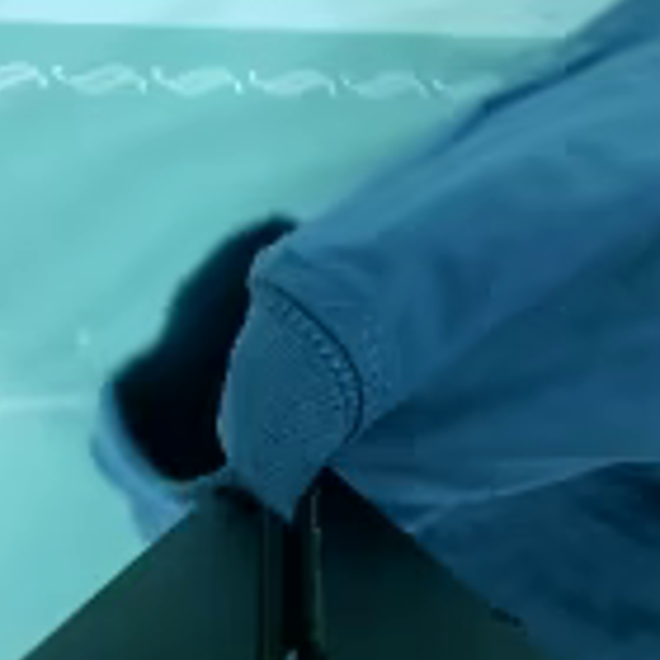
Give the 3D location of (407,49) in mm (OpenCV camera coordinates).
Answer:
(29, -105, 425)

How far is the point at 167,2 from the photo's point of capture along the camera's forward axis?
0.41 meters

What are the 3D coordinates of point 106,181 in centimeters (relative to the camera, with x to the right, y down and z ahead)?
(-8.1, -5.4, 40.9)

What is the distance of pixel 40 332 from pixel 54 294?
0.048 feet

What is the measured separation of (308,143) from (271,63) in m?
0.03

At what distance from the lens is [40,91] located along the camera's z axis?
1.323 feet

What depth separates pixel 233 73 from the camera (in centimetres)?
41.4

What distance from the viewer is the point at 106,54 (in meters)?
0.41

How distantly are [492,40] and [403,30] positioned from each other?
0.115 ft

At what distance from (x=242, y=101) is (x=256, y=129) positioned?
1.1 cm

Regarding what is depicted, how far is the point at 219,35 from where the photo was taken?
0.41 meters

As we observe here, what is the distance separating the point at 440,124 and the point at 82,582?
0.22 meters

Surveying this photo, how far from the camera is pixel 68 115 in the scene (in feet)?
1.33

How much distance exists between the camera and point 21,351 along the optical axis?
1.342 ft

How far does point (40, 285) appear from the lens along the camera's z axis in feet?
1.34

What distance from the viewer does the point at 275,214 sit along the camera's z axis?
16.59 inches

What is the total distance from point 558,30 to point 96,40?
174mm

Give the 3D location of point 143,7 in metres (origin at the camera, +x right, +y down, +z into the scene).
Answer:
(-0.067, -0.117, 0.407)
